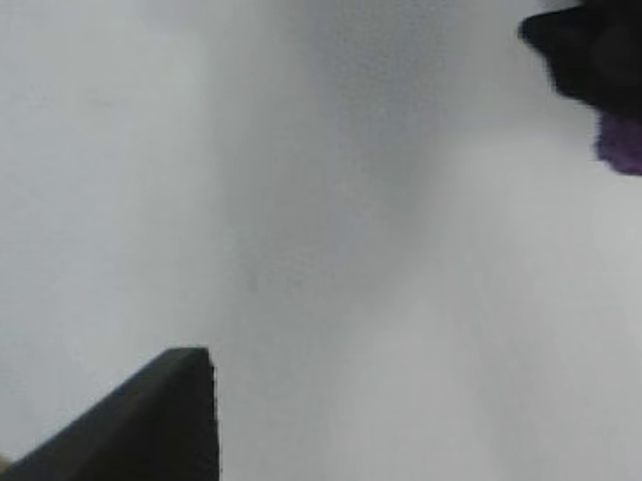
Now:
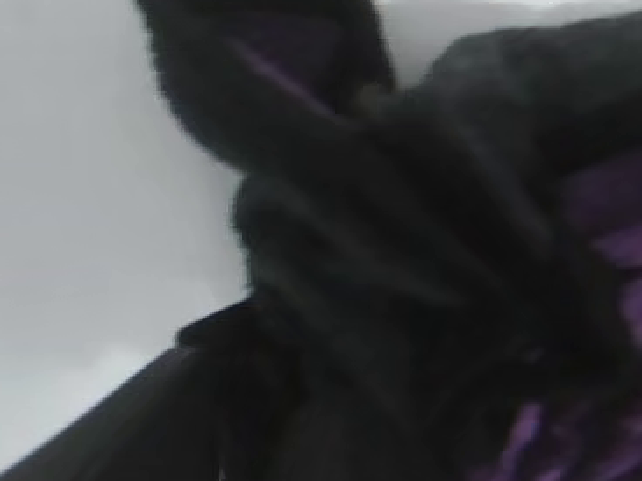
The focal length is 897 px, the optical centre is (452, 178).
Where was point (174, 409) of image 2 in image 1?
on the gripper
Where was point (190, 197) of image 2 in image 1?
out of view
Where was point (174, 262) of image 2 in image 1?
out of view
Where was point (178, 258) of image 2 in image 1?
out of view
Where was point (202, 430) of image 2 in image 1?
on the gripper
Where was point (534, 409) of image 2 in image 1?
out of view
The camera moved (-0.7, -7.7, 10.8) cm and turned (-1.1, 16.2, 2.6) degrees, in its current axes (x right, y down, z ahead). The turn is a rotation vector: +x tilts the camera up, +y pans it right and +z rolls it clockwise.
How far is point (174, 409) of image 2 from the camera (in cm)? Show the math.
Same point in image 1: it moves with the camera, so can't triangulate
Depth: about 10.6 cm
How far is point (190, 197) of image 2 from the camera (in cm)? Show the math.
Same point in image 1: out of view, so can't triangulate
Depth: about 15.9 cm
